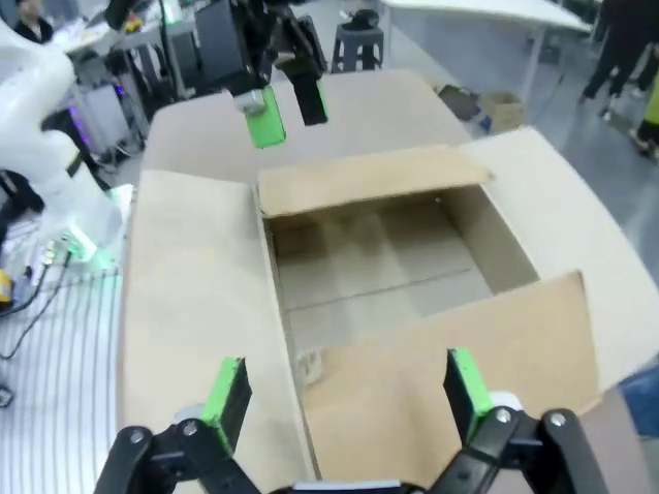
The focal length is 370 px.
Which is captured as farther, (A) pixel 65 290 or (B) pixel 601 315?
(A) pixel 65 290

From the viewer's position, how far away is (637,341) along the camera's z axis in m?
0.262

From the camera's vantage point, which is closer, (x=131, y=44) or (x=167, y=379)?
(x=167, y=379)

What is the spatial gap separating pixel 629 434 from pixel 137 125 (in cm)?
255.2

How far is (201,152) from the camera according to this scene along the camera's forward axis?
2.042 ft

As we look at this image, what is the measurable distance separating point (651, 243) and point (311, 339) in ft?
6.575

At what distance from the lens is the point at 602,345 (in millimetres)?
269

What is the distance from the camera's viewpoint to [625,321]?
0.908 ft

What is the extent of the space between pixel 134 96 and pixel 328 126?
5.829ft

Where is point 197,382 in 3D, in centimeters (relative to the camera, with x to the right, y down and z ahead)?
(-9.8, 10.0, 25.3)

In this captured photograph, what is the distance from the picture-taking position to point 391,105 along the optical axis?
689 mm

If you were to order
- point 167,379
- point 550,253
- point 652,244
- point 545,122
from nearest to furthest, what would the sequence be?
1. point 167,379
2. point 550,253
3. point 652,244
4. point 545,122

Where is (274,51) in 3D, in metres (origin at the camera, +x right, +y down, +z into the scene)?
(-0.037, -0.130, 0.224)

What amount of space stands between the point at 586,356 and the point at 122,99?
2443 mm

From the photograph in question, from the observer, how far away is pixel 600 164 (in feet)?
5.923

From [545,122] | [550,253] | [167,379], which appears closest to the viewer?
[167,379]

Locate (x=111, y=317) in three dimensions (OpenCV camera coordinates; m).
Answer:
(-0.389, 0.124, 0.579)

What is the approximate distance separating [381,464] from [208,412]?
172mm

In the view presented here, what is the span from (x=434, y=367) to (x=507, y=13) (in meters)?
1.559

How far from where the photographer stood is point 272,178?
0.402 m

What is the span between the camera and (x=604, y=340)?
0.272 meters

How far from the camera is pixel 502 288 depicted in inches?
15.74

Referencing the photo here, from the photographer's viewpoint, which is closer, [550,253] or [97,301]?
[550,253]
